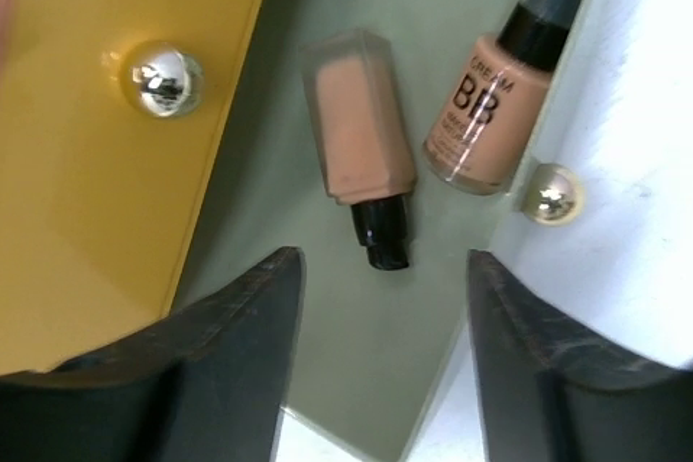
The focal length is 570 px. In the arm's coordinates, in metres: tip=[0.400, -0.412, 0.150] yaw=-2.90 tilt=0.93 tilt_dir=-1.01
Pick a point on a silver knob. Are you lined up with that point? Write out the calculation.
Silver knob: pixel (161, 77)
Where the gripper would land if lowered vertically: (498, 228)
Gap right in the picture ≈ -0.061 m
Gap up in the picture ≈ 0.051 m
Picture right, in the arm's axes = (cos(yaw), sin(yaw)) = (cos(-2.90), sin(-2.90)) = (-0.971, -0.239)
Picture up, in the arm's axes = (-sin(yaw), cos(yaw)) = (0.239, -0.971)
Move = gap right × picture right + gap up × picture up = -0.061 × (-0.971, -0.239) + 0.051 × (0.239, -0.971) = (0.071, -0.035) m
Goal = tip + move = (0.400, -0.412) + (0.071, -0.035) = (0.471, -0.447) m
Length of the move = √(0.071² + (-0.035)²) = 0.079 m
Lined up (within 0.02 m)? 0.079 ≥ 0.02, so no
